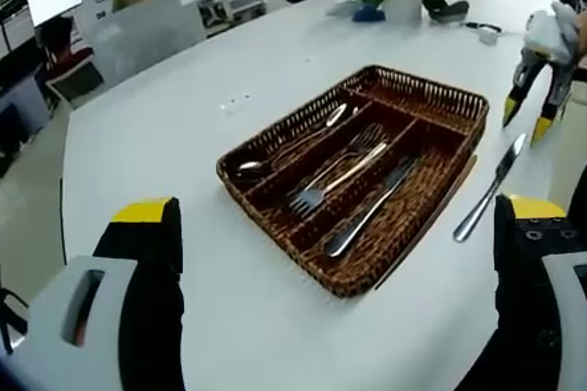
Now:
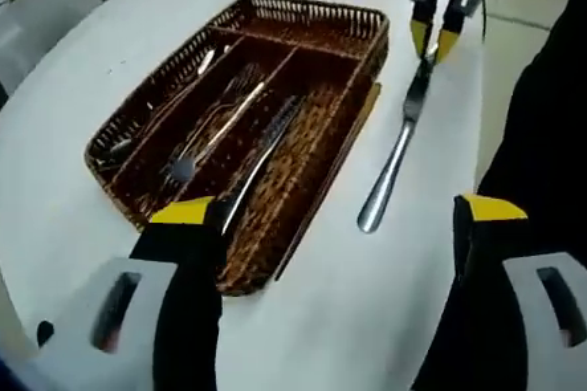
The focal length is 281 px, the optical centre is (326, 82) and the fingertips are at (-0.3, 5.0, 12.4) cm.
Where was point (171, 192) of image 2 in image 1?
[297, 210]
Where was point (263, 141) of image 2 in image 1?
[382, 186]
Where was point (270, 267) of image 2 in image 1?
[377, 278]
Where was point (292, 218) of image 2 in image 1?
[400, 244]
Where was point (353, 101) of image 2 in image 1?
[458, 166]
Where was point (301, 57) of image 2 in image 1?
[419, 126]
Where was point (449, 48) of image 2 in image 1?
[544, 132]
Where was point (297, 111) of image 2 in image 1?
[411, 168]
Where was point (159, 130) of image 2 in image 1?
[296, 163]
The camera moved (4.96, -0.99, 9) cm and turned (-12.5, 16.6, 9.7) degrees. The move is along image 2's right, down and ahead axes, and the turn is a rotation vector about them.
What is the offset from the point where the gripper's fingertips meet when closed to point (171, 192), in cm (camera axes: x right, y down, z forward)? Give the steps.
Match in image 1: (297, 210)
Lens distortion: too large to triangulate
Estimated depth ≈ 24.0 cm
Right of the camera ≈ -15.9 cm
Down from the camera ≈ 11.3 cm
Offset = (right, down, depth) - fingertips = (-15.9, 11.3, 24.0) - (-0.3, 5.0, 12.4) = (-15.6, 6.3, 11.6) cm
Is that point where the fingertips would close? no
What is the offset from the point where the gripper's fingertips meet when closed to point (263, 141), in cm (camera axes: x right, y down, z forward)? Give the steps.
Match in image 1: (382, 186)
Lens distortion: too large to triangulate
Estimated depth ≈ 28.1 cm
Right of the camera ≈ -6.5 cm
Down from the camera ≈ 6.0 cm
Offset = (right, down, depth) - fingertips = (-6.5, 6.0, 28.1) - (-0.3, 5.0, 12.4) = (-6.2, 1.0, 15.7) cm
Is that point where the fingertips would close? no
